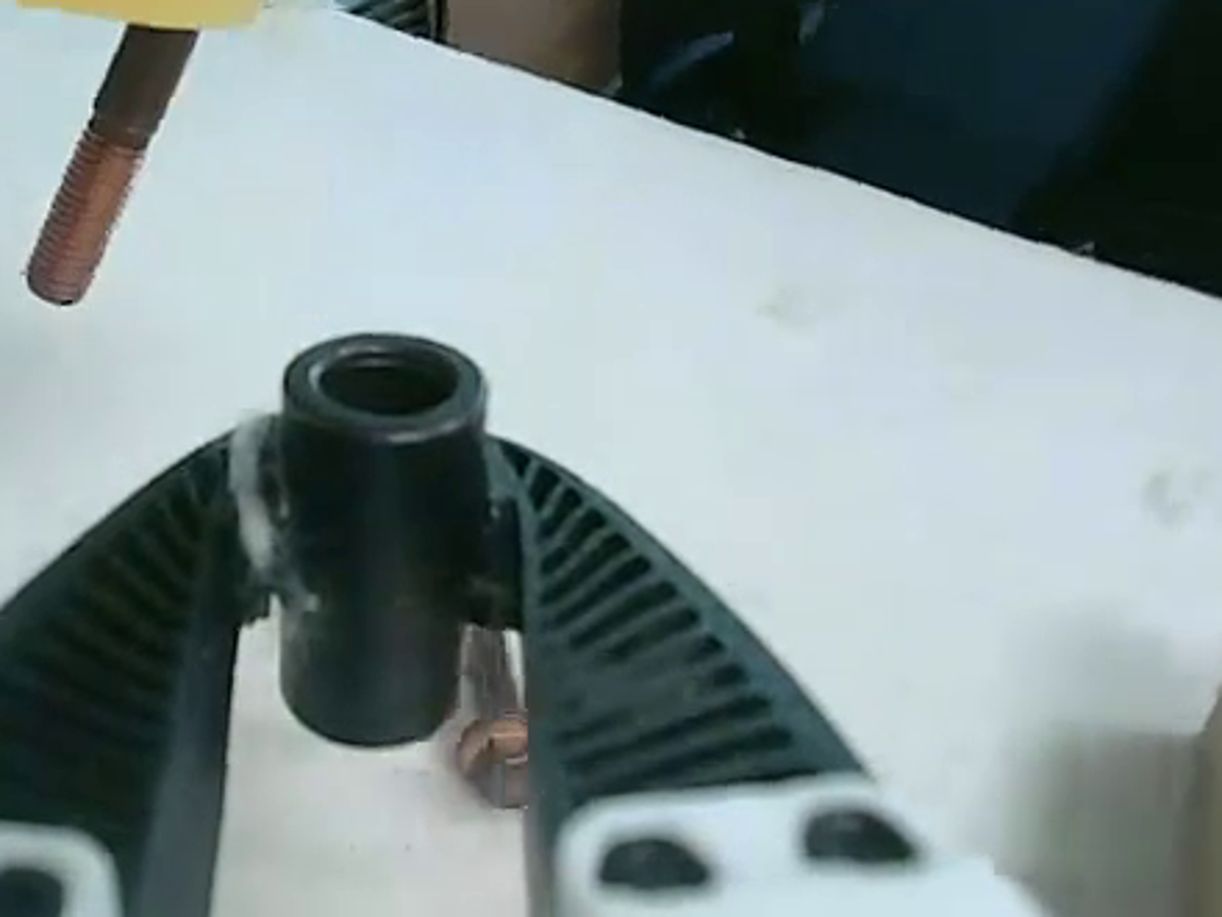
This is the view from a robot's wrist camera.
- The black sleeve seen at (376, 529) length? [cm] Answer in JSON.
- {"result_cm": 4.1}
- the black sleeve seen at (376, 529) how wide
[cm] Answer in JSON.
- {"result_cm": 2.4}
